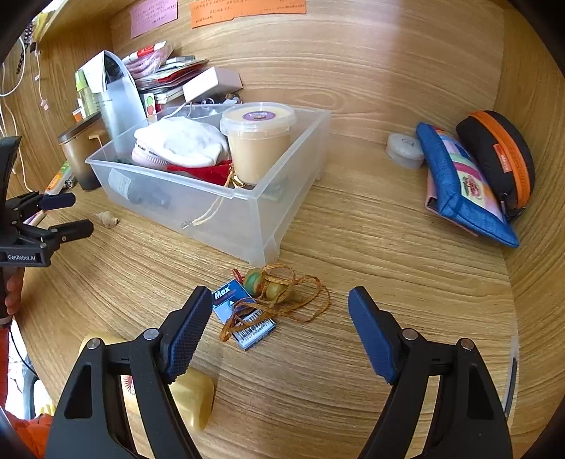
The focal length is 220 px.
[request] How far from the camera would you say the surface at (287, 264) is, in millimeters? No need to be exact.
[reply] 173
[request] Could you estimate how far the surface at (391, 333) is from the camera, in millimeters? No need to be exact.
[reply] 70
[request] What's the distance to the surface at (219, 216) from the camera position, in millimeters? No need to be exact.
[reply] 133
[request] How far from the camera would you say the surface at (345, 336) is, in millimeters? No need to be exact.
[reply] 132
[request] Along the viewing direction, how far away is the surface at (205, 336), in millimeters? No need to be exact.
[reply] 133
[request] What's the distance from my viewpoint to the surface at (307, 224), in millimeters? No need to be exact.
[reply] 199
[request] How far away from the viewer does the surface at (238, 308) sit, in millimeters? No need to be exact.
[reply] 140
